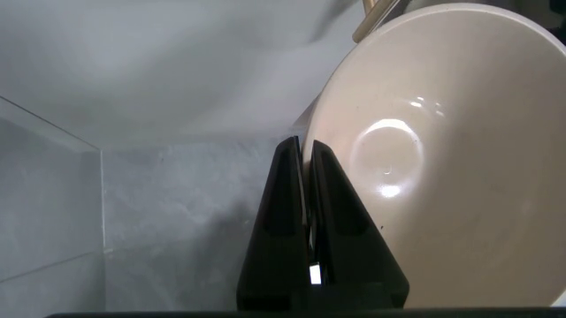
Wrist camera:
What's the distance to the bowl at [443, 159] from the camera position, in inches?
Approximately 6.9 inches
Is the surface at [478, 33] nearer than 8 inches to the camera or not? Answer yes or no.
Yes
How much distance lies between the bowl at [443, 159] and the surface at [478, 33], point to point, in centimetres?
Approximately 7.4 centimetres
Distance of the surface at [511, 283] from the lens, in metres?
Approximately 0.143 metres
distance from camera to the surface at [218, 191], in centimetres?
Approximately 74.8 centimetres
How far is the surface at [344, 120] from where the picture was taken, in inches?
Approximately 6.0 inches
